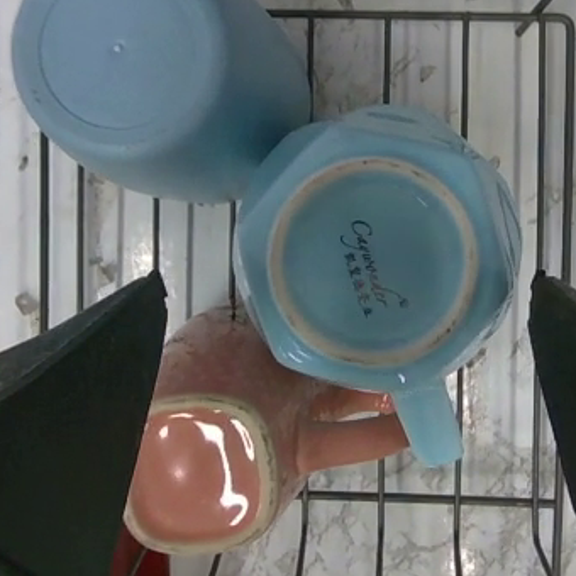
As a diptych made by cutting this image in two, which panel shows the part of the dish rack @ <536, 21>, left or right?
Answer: Right.
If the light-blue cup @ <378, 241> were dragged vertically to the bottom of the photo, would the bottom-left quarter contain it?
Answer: No.
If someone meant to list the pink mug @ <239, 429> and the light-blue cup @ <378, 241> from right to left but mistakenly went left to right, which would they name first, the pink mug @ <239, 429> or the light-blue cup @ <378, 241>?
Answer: The pink mug.
